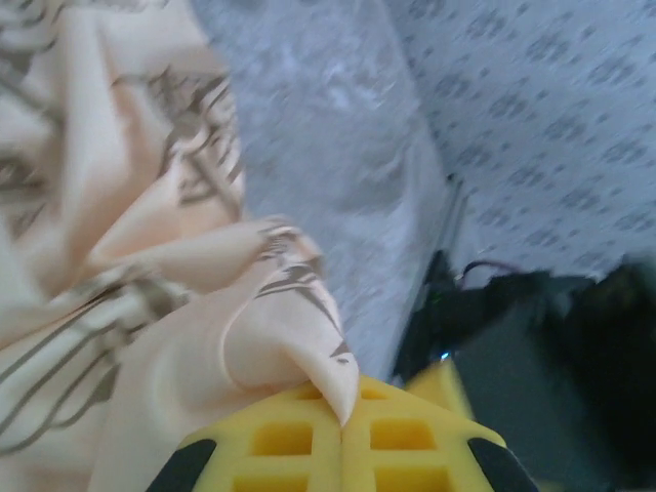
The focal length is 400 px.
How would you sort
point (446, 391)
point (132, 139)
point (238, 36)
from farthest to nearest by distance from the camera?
point (238, 36) → point (132, 139) → point (446, 391)

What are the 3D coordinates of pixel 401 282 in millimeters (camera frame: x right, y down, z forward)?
(67, 35, 395)

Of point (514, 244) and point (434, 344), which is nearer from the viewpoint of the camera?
point (434, 344)

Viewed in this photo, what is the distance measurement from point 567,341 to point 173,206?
15.2cm

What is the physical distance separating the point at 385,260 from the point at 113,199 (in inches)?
10.45

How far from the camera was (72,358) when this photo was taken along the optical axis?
0.115 m

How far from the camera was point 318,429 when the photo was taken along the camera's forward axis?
0.067 m

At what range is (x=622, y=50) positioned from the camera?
0.503 metres

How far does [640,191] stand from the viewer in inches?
22.80

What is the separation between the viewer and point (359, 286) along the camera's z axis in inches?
12.79

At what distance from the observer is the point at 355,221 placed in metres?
0.338

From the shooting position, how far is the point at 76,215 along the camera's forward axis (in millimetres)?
134

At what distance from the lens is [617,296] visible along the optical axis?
0.129 meters

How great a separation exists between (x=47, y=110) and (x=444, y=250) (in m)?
0.443

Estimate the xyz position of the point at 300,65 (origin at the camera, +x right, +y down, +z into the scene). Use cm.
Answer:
(-2.5, -14.0, 30.9)

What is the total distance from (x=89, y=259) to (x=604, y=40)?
24.59 inches

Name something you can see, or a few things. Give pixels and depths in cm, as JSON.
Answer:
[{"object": "cloth", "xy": [123, 256], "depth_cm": 13.7}]

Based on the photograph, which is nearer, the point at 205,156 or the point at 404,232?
the point at 205,156
